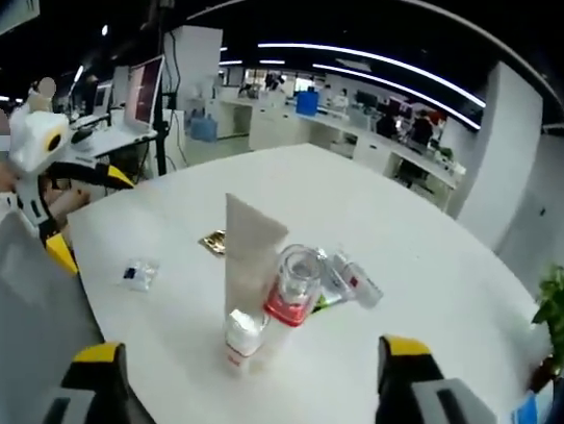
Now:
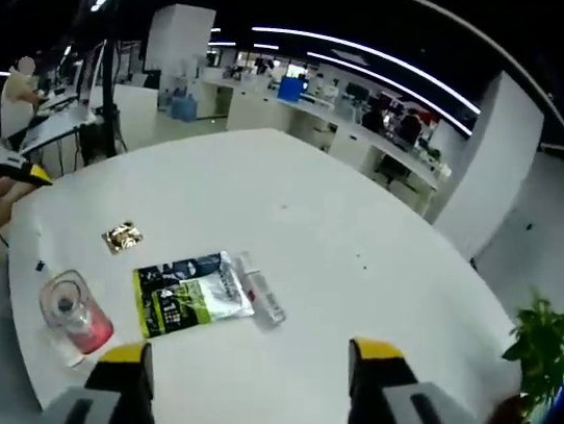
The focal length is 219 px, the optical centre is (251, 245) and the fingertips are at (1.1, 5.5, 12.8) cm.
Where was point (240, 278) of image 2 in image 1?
[340, 270]
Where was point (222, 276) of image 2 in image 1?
[325, 269]
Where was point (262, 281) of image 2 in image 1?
[359, 269]
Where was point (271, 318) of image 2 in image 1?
[371, 298]
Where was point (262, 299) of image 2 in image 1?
[364, 283]
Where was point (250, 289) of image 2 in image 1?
[352, 276]
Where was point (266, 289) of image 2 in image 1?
[364, 275]
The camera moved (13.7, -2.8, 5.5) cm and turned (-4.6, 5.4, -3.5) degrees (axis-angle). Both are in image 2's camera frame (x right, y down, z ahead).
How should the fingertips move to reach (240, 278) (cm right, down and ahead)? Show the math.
In image 1: (340, 270)
Lens distortion: too large to triangulate
Depth ~ 33.4 cm
Right of the camera ~ -1.6 cm
Down from the camera ~ 5.2 cm
Offset = (right, down, depth) - fingertips = (-1.6, 5.2, 33.4) - (1.1, 5.5, 12.8) = (-2.7, -0.3, 20.6) cm
Between the fingers? no
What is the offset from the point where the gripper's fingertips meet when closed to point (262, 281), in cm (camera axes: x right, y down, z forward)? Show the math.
In image 1: (359, 269)
Lens distortion: too large to triangulate
Depth ~ 30.8 cm
Right of the camera = (x - centre x) * depth / focal length = (262 - 251) * 30.8 / 219 = 1.5 cm
Down from the camera = (y - centre y) * depth / focal length = (281 - 245) * 30.8 / 219 = 5.1 cm
Offset = (right, down, depth) - fingertips = (1.5, 5.1, 30.8) - (1.1, 5.5, 12.8) = (0.4, -0.4, 18.0) cm
Between the fingers? no
